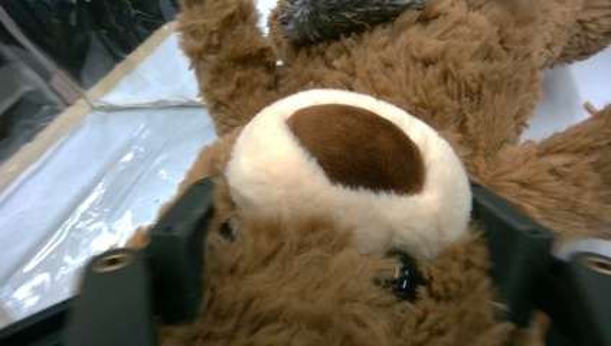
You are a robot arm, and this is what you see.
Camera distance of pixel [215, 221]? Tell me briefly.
Approximately 7.6cm.

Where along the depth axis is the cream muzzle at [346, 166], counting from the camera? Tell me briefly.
Maybe 7.8cm.

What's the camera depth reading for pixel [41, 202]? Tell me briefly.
Looks like 26.8cm.

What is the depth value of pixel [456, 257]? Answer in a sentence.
Its depth is about 7.1cm.

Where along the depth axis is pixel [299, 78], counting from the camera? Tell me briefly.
Approximately 16.4cm.

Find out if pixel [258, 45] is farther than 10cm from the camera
Yes.

